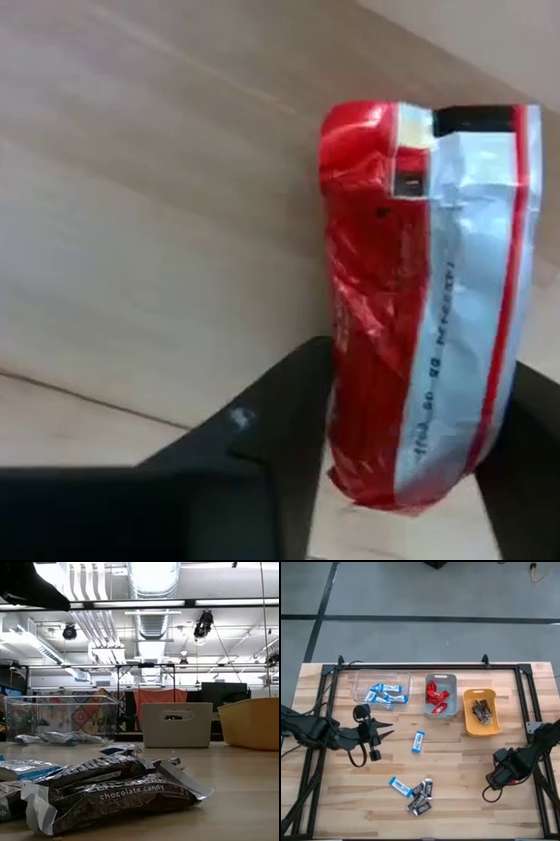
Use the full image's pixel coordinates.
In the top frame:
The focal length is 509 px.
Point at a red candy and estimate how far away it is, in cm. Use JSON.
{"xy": [426, 296], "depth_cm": 7.2}
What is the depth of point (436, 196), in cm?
6.8
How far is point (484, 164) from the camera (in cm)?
6.8
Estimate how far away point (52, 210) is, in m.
0.089
